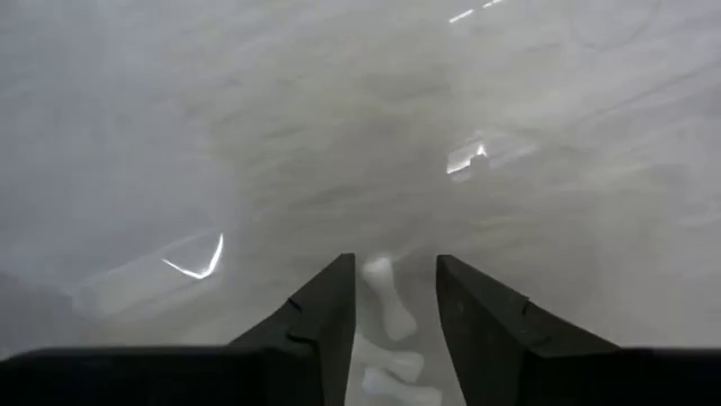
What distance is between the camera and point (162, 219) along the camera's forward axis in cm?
11.3

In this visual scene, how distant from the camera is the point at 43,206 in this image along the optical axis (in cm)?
11.4

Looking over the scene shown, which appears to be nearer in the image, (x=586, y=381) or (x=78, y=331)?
(x=586, y=381)

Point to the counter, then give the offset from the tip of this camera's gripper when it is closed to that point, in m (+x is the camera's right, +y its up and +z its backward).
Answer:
[225,134], offset (-0.051, 0.040, 0.002)

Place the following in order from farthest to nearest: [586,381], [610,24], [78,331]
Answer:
[78,331] → [610,24] → [586,381]

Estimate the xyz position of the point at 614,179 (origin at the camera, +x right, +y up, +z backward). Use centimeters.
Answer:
(7.1, 0.7, -10.3)

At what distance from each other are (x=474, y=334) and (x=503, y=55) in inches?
2.89

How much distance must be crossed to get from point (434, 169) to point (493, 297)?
0.137ft

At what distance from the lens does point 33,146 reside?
0.11m

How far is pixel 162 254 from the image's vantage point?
4.51 inches

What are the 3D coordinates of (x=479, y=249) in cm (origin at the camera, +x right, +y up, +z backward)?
(3.4, -1.3, -10.8)

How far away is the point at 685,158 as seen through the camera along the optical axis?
10.1 centimetres

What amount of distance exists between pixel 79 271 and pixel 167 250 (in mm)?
32

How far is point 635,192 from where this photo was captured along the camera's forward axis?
103mm

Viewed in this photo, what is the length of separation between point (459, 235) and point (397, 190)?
0.074 feet

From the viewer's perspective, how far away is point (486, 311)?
0.237 feet

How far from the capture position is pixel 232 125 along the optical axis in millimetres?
107

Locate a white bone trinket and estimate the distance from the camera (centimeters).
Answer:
[383, 303], 11.3 centimeters
